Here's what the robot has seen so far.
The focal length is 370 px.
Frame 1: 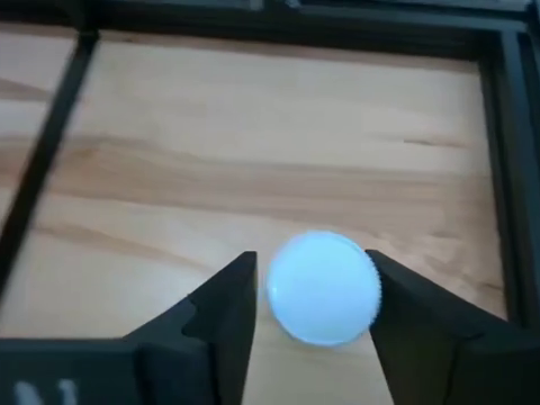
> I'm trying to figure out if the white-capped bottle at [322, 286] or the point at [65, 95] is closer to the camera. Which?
The white-capped bottle at [322, 286]
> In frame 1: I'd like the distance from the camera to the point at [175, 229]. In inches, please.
6.4 inches
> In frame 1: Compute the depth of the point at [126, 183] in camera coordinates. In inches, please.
6.8 inches
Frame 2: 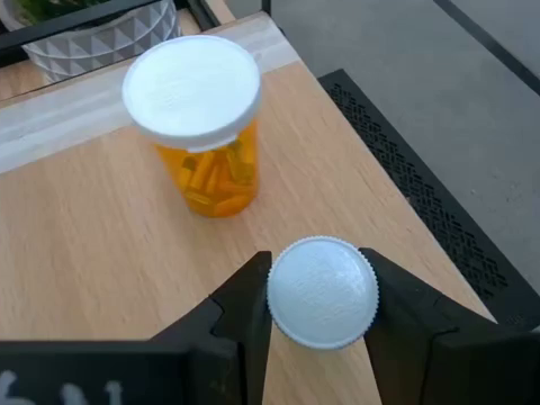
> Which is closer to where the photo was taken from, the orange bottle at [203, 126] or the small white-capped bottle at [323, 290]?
The small white-capped bottle
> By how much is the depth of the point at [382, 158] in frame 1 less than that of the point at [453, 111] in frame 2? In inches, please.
48.9 inches
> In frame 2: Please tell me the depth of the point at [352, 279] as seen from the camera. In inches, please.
3.2 inches
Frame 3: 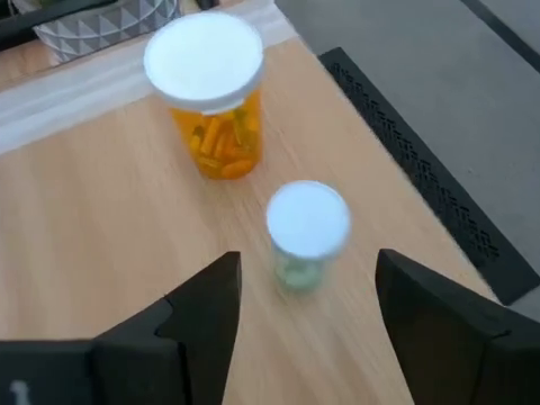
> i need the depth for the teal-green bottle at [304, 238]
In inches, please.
4.3 inches
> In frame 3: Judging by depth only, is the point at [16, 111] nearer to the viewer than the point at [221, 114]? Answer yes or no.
No
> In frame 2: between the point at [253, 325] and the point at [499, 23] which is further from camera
The point at [499, 23]
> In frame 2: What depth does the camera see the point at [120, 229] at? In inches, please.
6.5 inches
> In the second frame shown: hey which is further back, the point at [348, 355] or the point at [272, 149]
The point at [272, 149]
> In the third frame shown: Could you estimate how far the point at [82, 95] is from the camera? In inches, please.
8.3 inches
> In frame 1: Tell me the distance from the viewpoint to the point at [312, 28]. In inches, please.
7.5 inches
